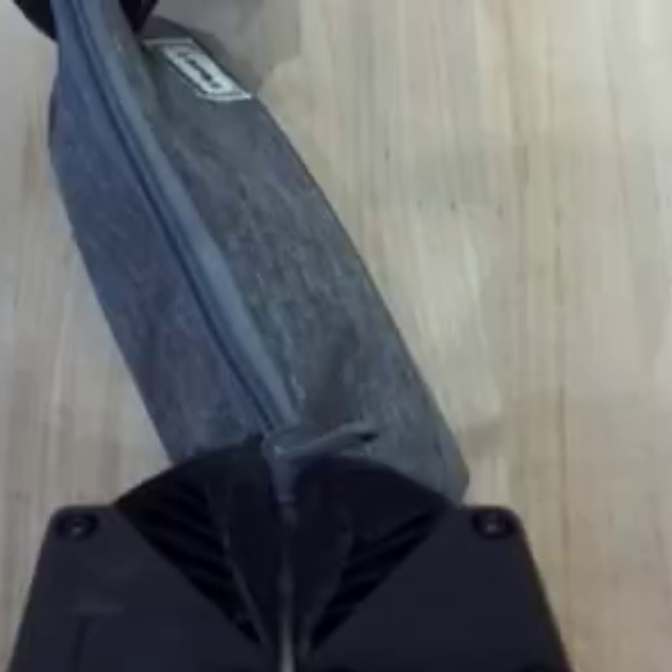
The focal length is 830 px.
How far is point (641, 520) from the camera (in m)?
0.264
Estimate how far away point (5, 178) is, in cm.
34.0
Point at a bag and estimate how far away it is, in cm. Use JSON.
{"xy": [256, 333], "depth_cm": 20.7}
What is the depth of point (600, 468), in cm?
27.0
